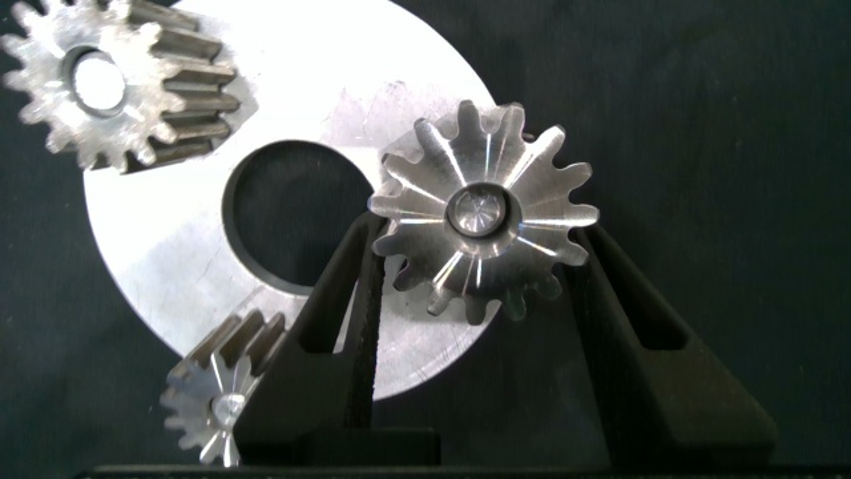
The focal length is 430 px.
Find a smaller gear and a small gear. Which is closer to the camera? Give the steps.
Smaller gear: pixel (214, 379), depth ≈ 12.0 cm
Small gear: pixel (480, 210), depth ≈ 9.4 cm
Compare the depths: 9.4 < 12.0
Closer to the camera: small gear
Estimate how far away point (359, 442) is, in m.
0.06
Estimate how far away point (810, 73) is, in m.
0.12
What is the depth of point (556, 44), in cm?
12.3
